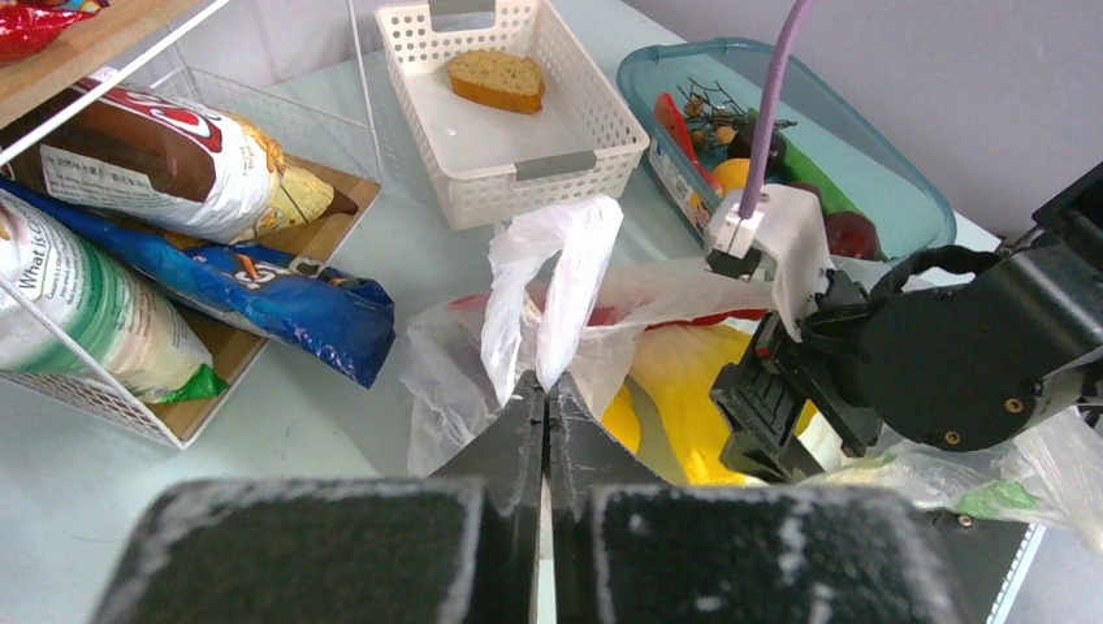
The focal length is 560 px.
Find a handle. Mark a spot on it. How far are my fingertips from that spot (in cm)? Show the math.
Where the fingertips would meet: pixel (549, 384), depth ≈ 14.9 cm
Handle: pixel (569, 163), depth ≈ 51.6 cm
Ahead = object depth − fingertip depth = 51.6 − 14.9 = 36.7 cm
Right of the fingertips ≈ 1.4 cm
Down from the fingertips ≈ -15.7 cm
Straight-line distance = √(ahead² + right² + down²) = √(36.7² + 1.4² + (-15.7)²) = 39.9 cm
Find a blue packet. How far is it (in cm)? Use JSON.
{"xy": [269, 291], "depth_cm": 36.7}
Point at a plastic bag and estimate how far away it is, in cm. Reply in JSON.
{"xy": [1032, 480], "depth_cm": 26.0}
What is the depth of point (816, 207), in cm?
28.6
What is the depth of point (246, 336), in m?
0.45
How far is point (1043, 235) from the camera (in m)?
0.21
